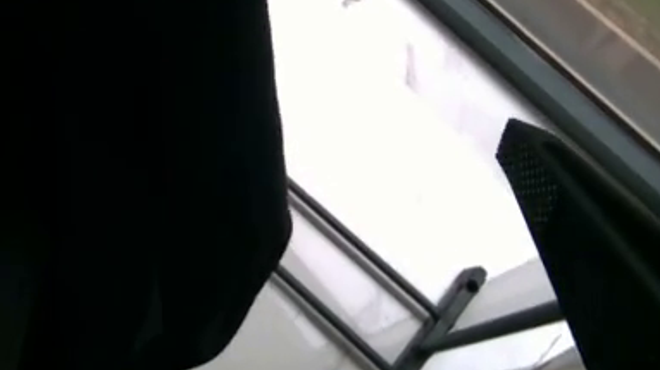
(1) What's the straight distance from point 538,26 over to point 307,289, in meters?
Solution: 0.81 metres
(2) From this vantage point, how far off is point 385,23, in meters?
Solution: 1.34 metres
(3) What depth does the camera see point 538,26 at, in meters?
Solution: 1.34 metres
(4) Depth of point 528,295 from the viewer, in meters?
Solution: 1.17 metres
(5) Can you measure point 385,23 to point 574,62, in meters?
Solution: 0.43 metres
(6) Distance of point 574,62 from the lens, in meters?
Solution: 1.33 metres
(7) What depth does the camera see point 288,52 at, in meters?
Solution: 1.23 metres
